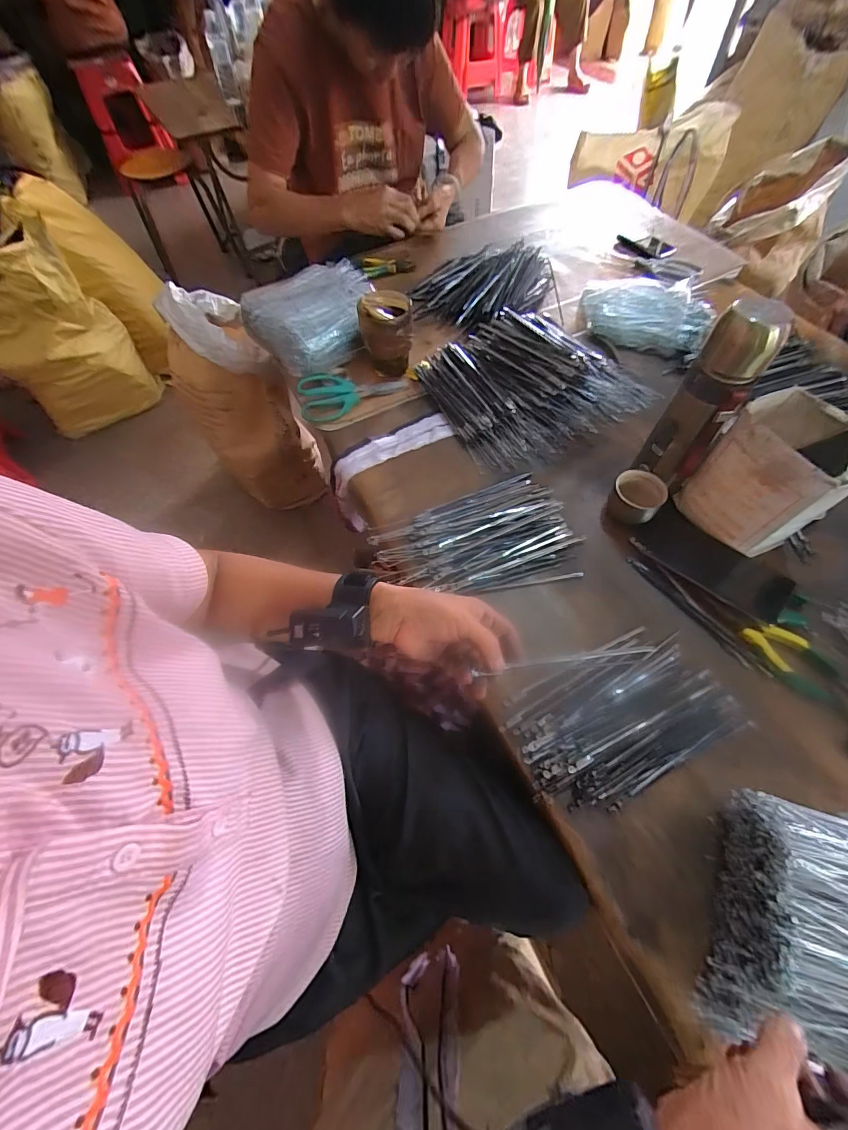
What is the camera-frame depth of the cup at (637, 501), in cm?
54.6
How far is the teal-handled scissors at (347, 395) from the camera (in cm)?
69.1
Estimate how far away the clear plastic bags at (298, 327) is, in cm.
72.9
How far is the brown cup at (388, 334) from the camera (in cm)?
68.6
